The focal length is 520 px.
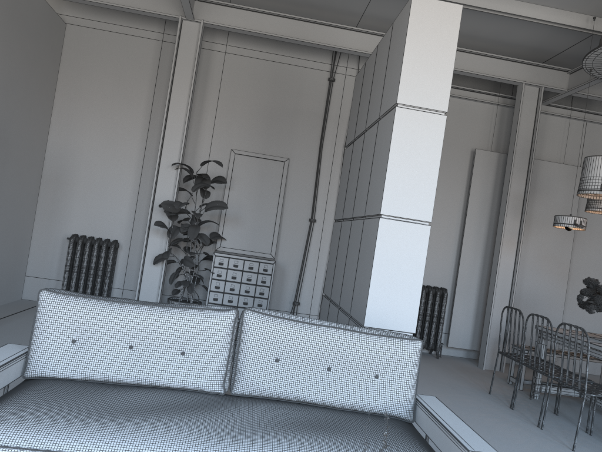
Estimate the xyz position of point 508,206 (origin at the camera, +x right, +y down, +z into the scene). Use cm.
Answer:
(280, -26, 702)

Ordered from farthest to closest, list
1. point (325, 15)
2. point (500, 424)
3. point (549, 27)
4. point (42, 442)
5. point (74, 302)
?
point (325, 15) → point (549, 27) → point (500, 424) → point (74, 302) → point (42, 442)

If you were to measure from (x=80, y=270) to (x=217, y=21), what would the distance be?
3710 millimetres

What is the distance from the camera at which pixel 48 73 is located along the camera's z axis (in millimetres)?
6740

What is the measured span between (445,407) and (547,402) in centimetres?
244

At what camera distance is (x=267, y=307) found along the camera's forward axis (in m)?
6.64

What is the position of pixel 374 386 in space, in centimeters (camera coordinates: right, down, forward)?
(39, 85, 277)

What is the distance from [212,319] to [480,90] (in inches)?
246

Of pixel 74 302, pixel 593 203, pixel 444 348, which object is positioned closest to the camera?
pixel 74 302

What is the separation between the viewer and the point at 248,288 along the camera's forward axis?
6615mm

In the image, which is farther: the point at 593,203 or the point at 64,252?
the point at 64,252

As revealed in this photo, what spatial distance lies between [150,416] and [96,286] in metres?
4.94

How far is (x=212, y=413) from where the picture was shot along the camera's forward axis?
7.73ft

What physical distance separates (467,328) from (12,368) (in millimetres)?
6245

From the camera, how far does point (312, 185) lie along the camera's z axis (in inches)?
291

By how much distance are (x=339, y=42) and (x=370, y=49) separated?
1.39ft

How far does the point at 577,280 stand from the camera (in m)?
7.77

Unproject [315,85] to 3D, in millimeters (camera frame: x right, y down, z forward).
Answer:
(205, -2000, 7404)

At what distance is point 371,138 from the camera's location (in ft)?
14.7

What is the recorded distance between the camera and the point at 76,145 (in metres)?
7.07

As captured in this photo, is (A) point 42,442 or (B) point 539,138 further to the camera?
(B) point 539,138

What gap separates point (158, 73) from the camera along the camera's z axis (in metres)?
7.18

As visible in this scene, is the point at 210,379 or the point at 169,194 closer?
the point at 210,379
